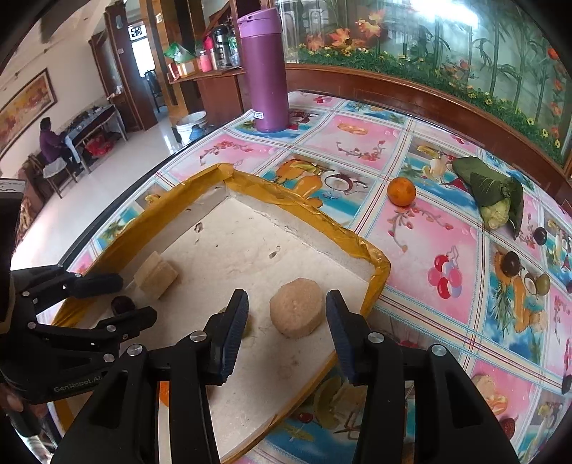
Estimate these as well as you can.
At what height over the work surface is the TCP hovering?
0.035 metres
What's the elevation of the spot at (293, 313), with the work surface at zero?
0.029 metres
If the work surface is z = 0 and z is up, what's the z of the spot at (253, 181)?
0.043 metres
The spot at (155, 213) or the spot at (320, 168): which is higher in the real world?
The spot at (155, 213)
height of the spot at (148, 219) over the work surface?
0.041 metres
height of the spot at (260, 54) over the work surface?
0.137 metres
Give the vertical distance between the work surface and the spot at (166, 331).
0.000 metres
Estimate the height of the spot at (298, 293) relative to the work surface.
0.030 metres
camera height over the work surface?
0.160 metres
